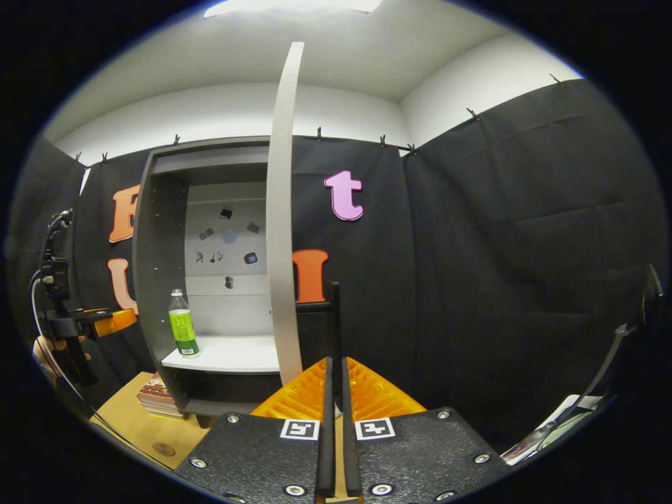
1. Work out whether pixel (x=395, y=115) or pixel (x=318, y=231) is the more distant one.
pixel (x=395, y=115)
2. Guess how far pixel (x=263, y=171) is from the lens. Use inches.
24.8 in
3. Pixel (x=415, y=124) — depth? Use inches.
71.5 in
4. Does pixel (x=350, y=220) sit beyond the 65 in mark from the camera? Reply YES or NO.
NO
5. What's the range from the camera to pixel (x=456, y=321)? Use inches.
38.5 in
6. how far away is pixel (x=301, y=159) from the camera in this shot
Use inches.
45.7 in
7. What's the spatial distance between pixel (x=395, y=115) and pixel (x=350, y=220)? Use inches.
70.8 in
